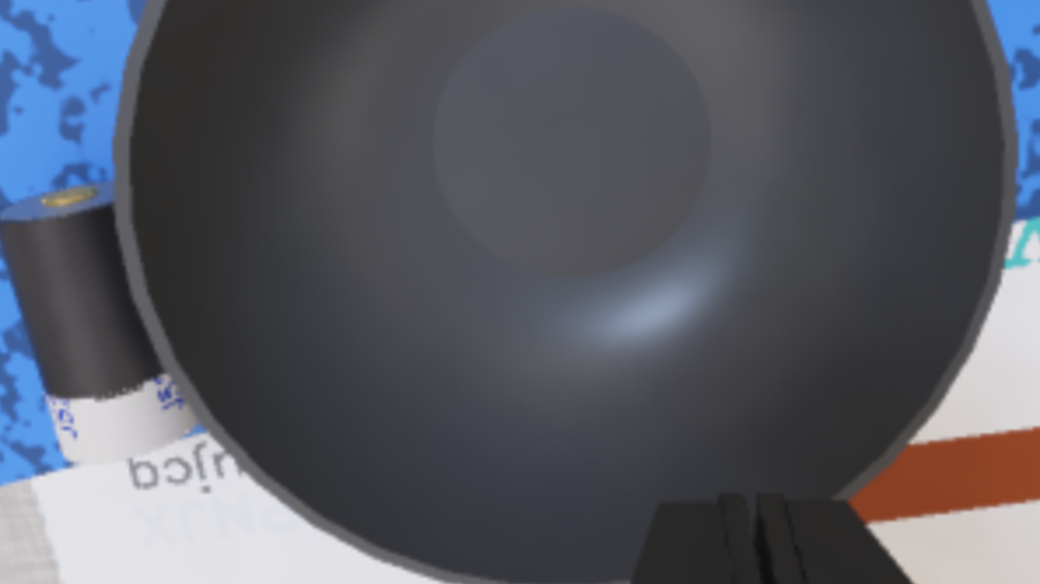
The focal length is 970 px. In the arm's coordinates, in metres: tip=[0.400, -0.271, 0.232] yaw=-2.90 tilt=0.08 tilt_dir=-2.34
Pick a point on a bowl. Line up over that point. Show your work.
Bowl: pixel (562, 155)
Spot straight below the gripper: (612, 119)
Gap right in the picture ≈ -0.013 m
Gap up in the picture ≈ -0.009 m
Picture right, in the arm's axes = (cos(yaw), sin(yaw)) = (cos(-2.90), sin(-2.90)) = (-0.971, -0.239)
Picture up, in the arm's axes = (-sin(yaw), cos(yaw)) = (0.239, -0.971)
Move = gap right × picture right + gap up × picture up = -0.013 × (-0.971, -0.239) + (-0.009) × (0.239, -0.971) = (0.010, 0.012) m
Target = tip + move = (0.400, -0.271) + (0.010, 0.012) = (0.410, -0.259) m
Length of the move = √(0.010² + 0.012²) = 0.016 m
Lined up to begin with (within 0.02 m)? 0.016 < 0.02, so yes
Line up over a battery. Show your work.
Battery: pixel (89, 326)
Spot straight below the gripper: (612, 119)
Gap right in the picture ≈ -0.121 m
Gap up in the picture ≈ -0.038 m
Picture right, in the arm's axes = (cos(yaw), sin(yaw)) = (cos(-2.90), sin(-2.90)) = (-0.971, -0.239)
Picture up, in the arm's axes = (-sin(yaw), cos(yaw)) = (0.239, -0.971)
Move = gap right × picture right + gap up × picture up = -0.121 × (-0.971, -0.239) + (-0.038) × (0.239, -0.971) = (0.108, 0.066) m
Target = tip + move = (0.400, -0.271) + (0.108, 0.066) = (0.508, -0.205) m
Length of the move = √(0.108² + 0.066²) = 0.127 m
Lined up to begin with (within 0.02 m)? 0.127 ≥ 0.02, so no
